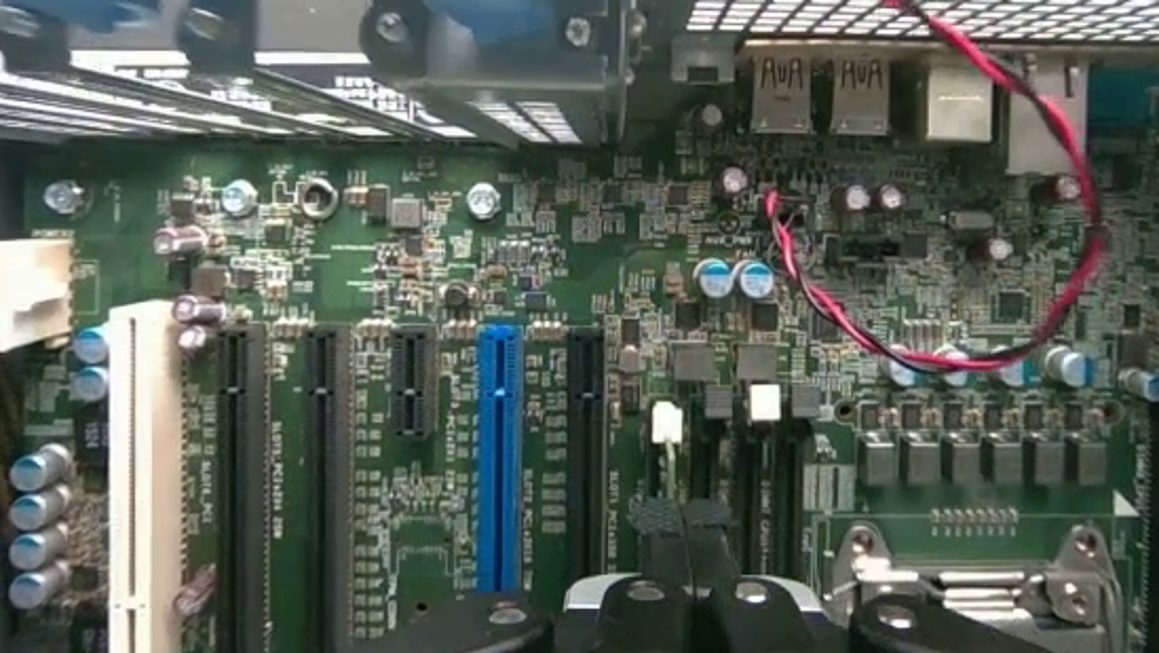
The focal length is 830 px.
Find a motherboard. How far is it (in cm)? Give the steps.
Position in the image: (368, 383)
Endpoints: (28, 429), (1157, 399)
Apparent size = sqrt((1157 - 28)^2 + (429 - 399)^2) = 1129 px
Actual size ≈ 27.4 cm
Depth = focal length * actual size / apparent size = 830 * 27.4 / 1129 = 20.1 cm
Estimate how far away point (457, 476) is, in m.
0.201
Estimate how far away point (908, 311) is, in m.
0.204
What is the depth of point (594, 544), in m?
0.198
